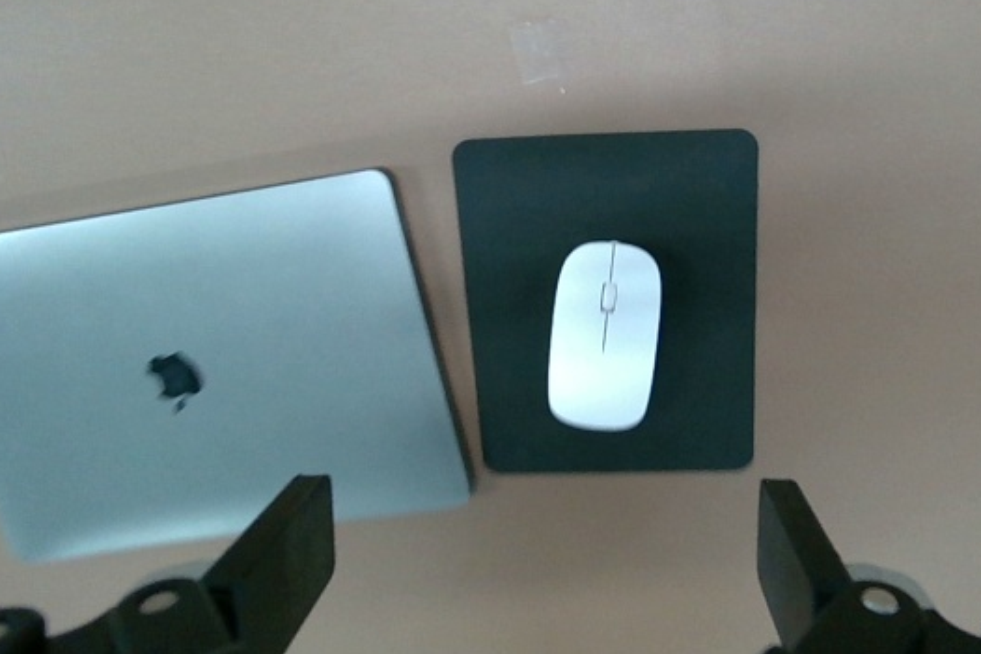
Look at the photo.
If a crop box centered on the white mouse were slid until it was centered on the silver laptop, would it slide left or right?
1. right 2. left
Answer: 2
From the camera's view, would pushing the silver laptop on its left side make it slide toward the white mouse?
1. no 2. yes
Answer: 2
